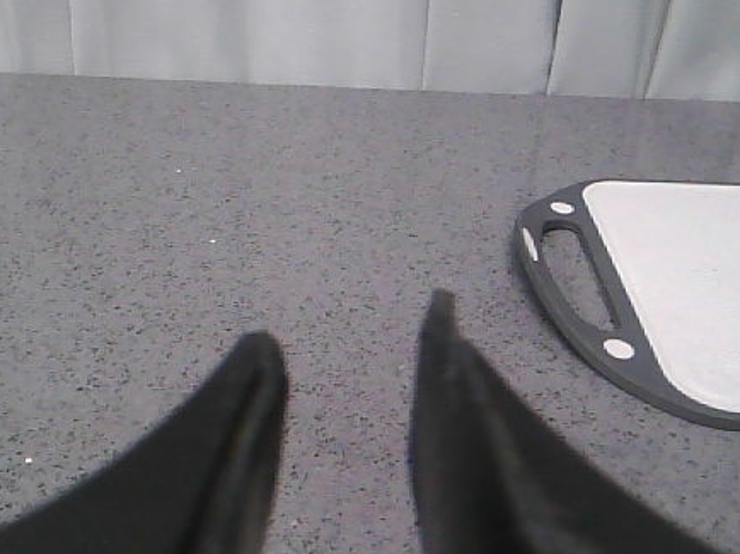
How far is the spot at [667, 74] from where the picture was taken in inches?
~29.6 inches
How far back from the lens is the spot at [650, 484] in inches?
~14.6 inches
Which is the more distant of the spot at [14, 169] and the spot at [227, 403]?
the spot at [14, 169]
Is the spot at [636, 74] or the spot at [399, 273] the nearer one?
the spot at [399, 273]
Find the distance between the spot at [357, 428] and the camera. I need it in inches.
~15.4 inches
